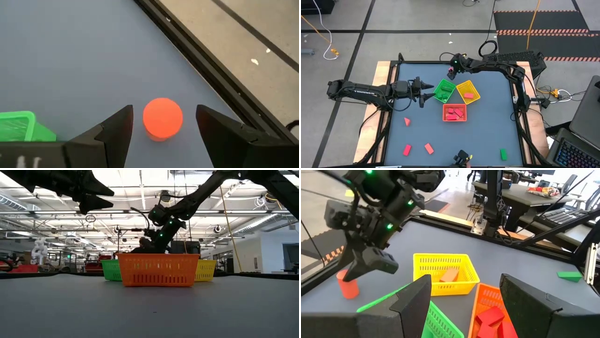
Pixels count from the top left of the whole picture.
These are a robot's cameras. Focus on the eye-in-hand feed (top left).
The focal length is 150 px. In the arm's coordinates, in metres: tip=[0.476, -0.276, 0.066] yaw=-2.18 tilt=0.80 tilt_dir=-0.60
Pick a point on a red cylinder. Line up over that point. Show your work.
Red cylinder: pixel (162, 118)
Where the gripper would land: (164, 109)
Offset right in the image: about -0.001 m
Offset up in the image: about -0.007 m
Image right, in the arm's axes = (cos(yaw), sin(yaw)) = (cos(-2.18), sin(-2.18)) = (-0.572, -0.820)
Image up, in the arm's axes = (-sin(yaw), cos(yaw)) = (0.820, -0.572)
Move = offset right * image right + offset up * image up = -0.001 * (-0.572, -0.820) + (-0.007) * (0.820, -0.572) = (-0.005, 0.005) m
Goal = tip + move = (0.476, -0.276) + (-0.005, 0.005) = (0.471, -0.271) m
Distance to move = sqrt((-0.005)^2 + 0.005^2) = 0.007 m
Lined up already (within 0.02 m)? 0.007 < 0.02, so yes
